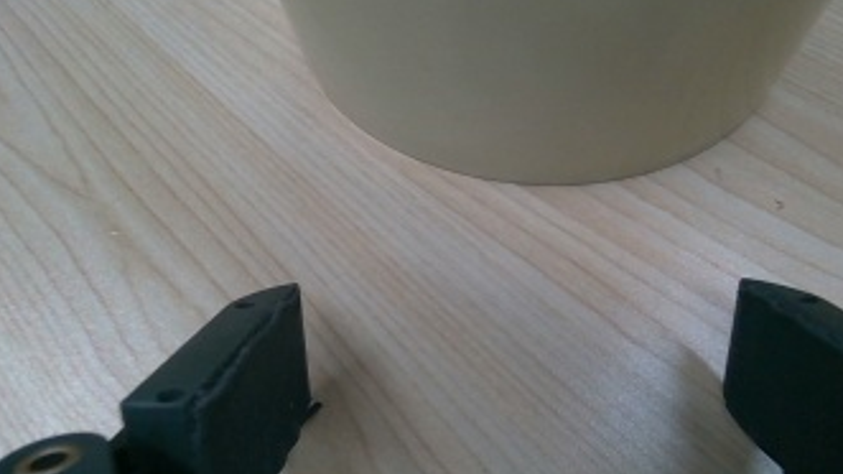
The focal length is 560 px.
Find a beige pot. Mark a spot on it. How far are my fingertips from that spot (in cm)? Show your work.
Where the fingertips would meet: pixel (511, 304), depth ≈ 11.2 cm
Beige pot: pixel (531, 75), depth ≈ 9.8 cm
Forward = object depth - fingertip depth = 9.8 - 11.2 = -1.4 cm
Right of the fingertips ≈ 0.2 cm
Down from the fingertips ≈ -4.1 cm
Straight-line distance = √(forward² + right² + down²) = √((-1.4)² + 0.2² + (-4.1)²) = 4.3 cm
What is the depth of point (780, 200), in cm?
12.3
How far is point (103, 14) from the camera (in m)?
0.16
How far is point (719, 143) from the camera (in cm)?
13.1
